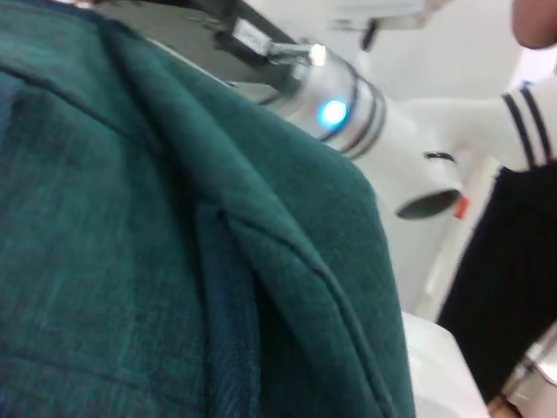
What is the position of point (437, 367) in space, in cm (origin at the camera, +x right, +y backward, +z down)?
(16.1, -64.0, 16.2)

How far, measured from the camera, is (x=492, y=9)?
1.531 meters

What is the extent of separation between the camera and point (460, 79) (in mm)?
1577

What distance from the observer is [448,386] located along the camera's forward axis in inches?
23.60

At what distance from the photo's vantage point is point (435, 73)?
154.2 cm

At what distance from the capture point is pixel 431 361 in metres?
0.655

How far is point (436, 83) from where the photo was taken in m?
1.554

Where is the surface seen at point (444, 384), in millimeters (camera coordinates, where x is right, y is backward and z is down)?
(158, -601, 169)

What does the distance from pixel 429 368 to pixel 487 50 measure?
3.765 ft

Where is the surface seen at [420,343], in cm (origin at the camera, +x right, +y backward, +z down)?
(16.0, -70.9, 15.2)

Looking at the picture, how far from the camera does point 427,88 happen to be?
5.086 feet

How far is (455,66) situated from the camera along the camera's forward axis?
155.6 centimetres

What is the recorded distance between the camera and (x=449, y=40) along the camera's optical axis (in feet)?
4.989
